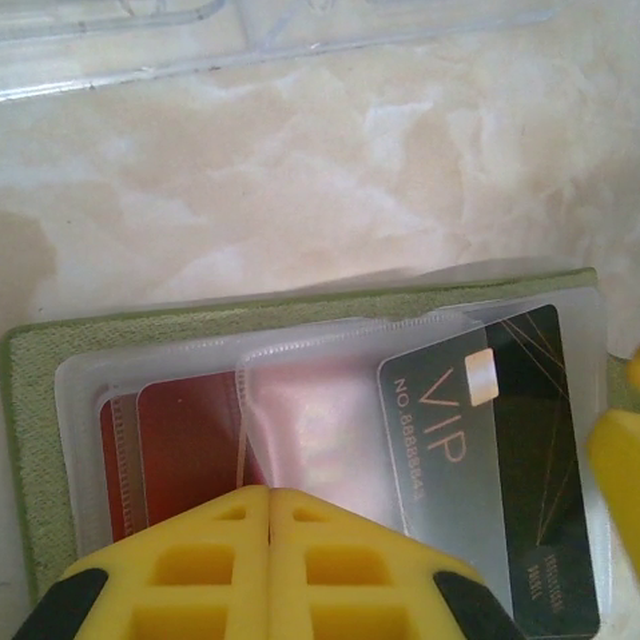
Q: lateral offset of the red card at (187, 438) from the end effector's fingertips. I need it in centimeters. 1.4 centimeters left
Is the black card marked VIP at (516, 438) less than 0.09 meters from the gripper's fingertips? yes
